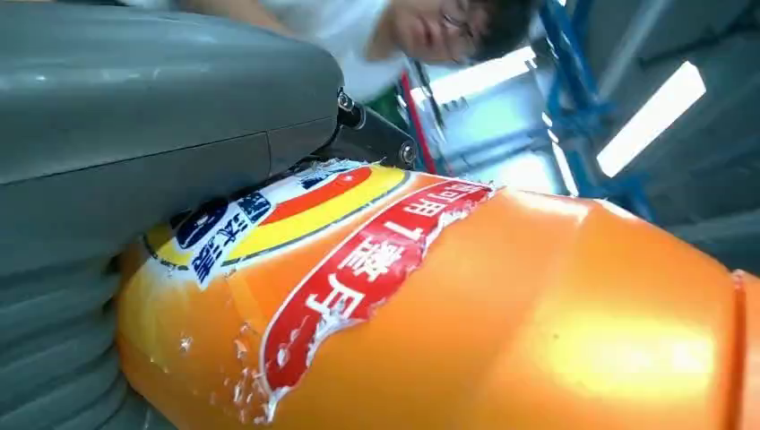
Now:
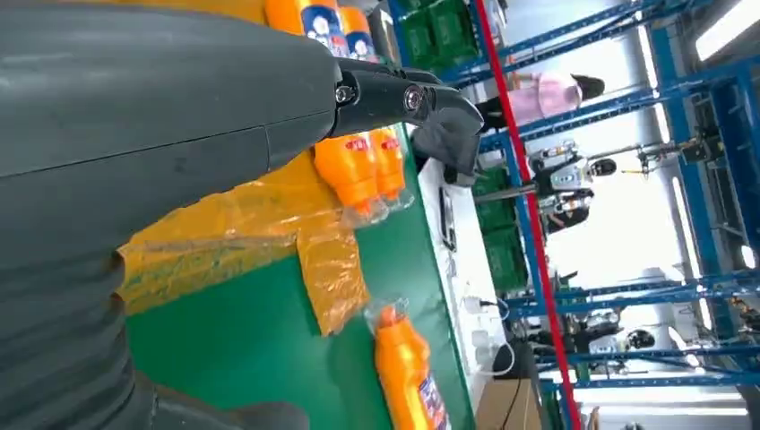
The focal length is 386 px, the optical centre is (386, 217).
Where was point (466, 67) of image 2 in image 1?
hidden
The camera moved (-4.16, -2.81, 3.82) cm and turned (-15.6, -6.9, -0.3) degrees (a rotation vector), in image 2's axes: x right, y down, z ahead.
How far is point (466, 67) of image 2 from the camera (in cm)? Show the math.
Match in image 1: hidden, so can't triangulate
Depth by eye ~ 201.6 cm
